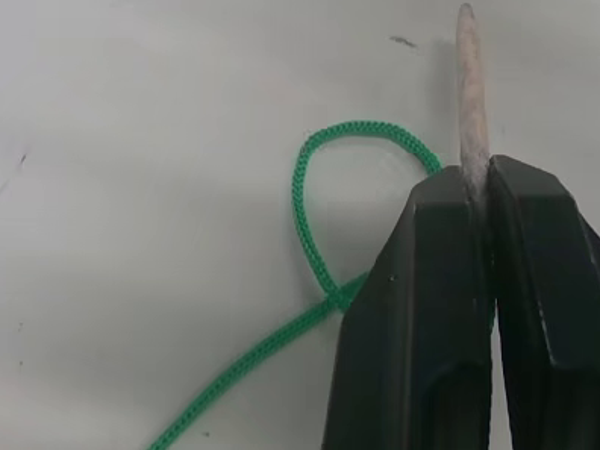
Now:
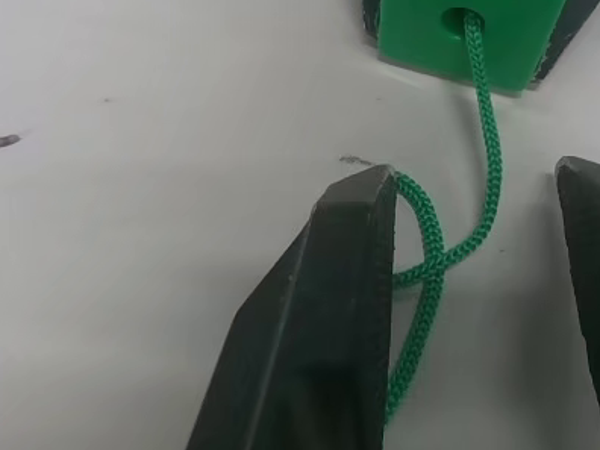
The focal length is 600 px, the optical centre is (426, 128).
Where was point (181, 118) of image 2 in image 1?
out of view
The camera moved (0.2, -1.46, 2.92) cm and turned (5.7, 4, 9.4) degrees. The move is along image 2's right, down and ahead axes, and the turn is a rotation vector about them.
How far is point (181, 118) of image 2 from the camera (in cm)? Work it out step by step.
Match in image 1: out of view, so can't triangulate
Depth: about 11.2 cm
